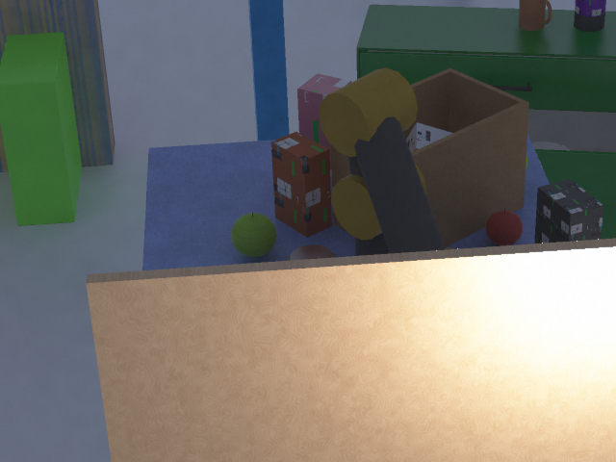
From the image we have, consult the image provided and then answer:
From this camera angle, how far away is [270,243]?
2.538 meters

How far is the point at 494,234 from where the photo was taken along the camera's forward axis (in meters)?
2.539

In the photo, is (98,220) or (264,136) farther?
(98,220)

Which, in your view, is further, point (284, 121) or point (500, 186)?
point (284, 121)

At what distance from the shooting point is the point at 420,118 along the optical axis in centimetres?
268.0

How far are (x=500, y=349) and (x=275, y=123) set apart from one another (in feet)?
6.531

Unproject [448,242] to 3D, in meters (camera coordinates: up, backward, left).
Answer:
(-0.020, -2.568, -0.252)

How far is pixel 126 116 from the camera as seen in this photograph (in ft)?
15.956

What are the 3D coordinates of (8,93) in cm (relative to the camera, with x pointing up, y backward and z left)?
(38.9, -404.3, 85.0)

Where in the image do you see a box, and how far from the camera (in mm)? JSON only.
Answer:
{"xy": [301, 184], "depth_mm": 2563}

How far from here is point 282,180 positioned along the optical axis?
8.562ft

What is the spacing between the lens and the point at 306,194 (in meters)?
2.568

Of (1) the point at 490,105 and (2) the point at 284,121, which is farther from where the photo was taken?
(2) the point at 284,121

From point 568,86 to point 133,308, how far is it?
1.956 metres

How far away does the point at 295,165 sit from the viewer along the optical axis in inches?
100.60

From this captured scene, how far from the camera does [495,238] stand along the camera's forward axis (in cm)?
254.2

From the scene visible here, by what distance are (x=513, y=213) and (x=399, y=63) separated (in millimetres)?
1048

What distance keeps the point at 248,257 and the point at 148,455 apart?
0.715m
